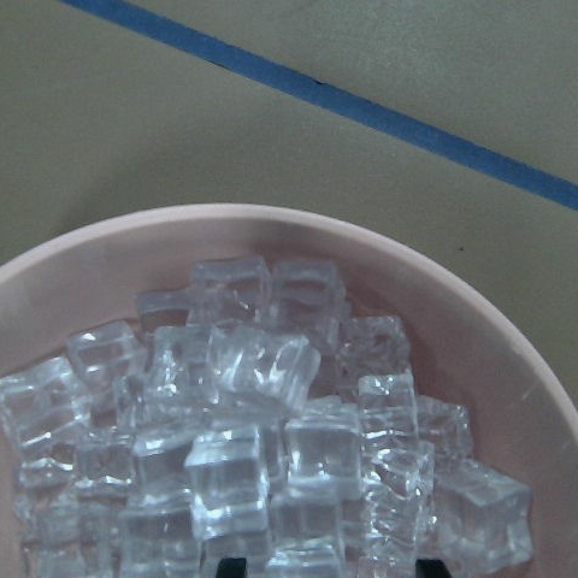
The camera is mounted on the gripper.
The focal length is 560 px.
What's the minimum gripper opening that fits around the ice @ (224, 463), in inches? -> Somewhere near 0.9 in.
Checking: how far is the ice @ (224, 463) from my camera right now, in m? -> About 0.167 m from the camera.
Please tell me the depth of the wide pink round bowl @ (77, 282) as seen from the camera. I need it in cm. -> I'd say 15.9 cm.
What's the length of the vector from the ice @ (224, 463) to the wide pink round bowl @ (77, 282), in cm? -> They're about 6.9 cm apart.
